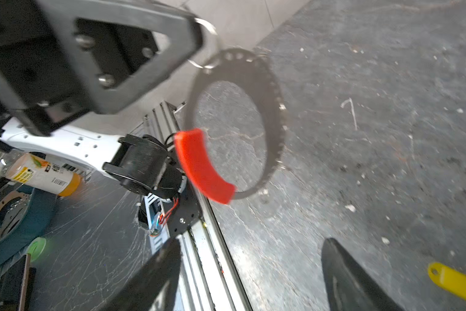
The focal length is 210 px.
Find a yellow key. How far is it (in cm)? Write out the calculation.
Pixel: (457, 283)
Edges: (453, 293), (463, 273)
Apparent span = sqrt((463 - 453)^2 + (293 - 273)^2) = 22 px
True span ≈ 2.3 cm
Depth = focal length * true span / apparent span = 210 * 2.3 / 22 = 22.0 cm
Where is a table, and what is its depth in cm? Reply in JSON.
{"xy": [414, 73], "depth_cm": 37.3}
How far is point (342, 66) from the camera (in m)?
0.45
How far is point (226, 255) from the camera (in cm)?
34.2
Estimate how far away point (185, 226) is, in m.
0.39
